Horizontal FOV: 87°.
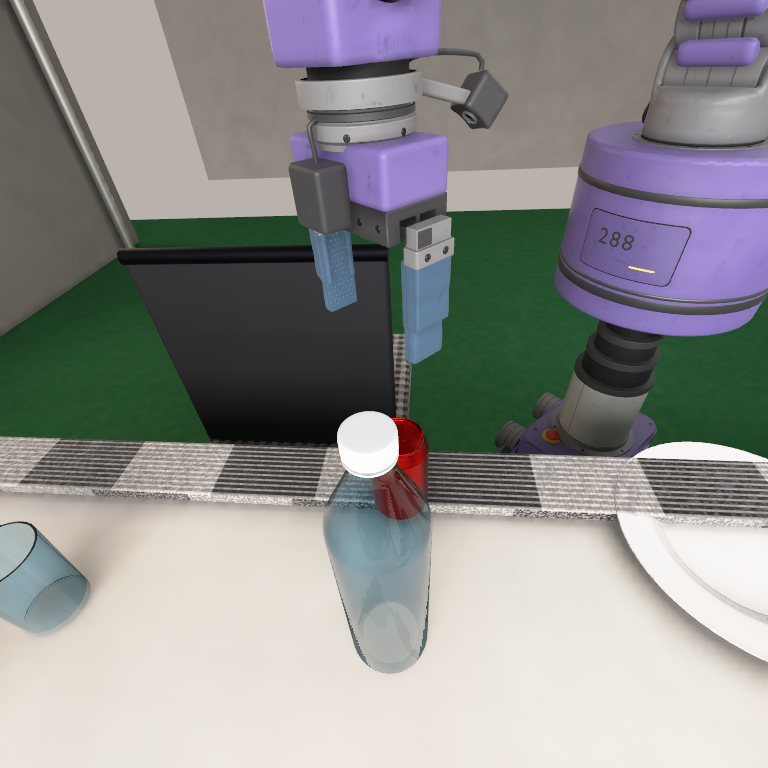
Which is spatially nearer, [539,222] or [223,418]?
[223,418]

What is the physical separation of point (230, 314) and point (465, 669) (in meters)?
0.617

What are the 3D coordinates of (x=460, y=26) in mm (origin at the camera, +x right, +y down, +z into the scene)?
(755, -3529, 3980)

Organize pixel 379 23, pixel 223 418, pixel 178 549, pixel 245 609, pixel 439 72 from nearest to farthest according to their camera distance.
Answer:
pixel 379 23 → pixel 245 609 → pixel 178 549 → pixel 223 418 → pixel 439 72

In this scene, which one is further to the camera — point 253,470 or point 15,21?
point 15,21

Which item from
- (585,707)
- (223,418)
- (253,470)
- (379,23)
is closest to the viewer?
(379,23)

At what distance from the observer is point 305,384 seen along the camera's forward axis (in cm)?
79.9

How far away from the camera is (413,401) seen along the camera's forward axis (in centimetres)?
174.6

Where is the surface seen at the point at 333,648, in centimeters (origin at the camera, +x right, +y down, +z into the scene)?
(-4.8, 25.0, 38.2)

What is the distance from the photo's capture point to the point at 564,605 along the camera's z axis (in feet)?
1.311

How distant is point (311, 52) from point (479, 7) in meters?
5.152

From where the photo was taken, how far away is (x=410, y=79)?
206mm

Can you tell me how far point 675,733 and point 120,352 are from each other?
2.512 metres

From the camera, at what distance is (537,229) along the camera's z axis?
10.571 feet

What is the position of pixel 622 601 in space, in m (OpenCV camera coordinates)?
(0.236, 0.216, 0.400)

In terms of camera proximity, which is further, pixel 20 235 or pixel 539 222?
pixel 539 222

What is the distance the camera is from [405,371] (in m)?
1.121

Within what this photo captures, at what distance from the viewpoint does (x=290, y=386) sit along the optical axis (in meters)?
0.806

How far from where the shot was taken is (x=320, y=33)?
0.181 meters

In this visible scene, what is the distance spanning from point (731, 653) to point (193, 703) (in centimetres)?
48.1

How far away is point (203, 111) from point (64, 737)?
5.793 metres

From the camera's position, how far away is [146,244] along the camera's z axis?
343.1 cm

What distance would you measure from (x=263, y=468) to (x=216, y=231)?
3651 millimetres
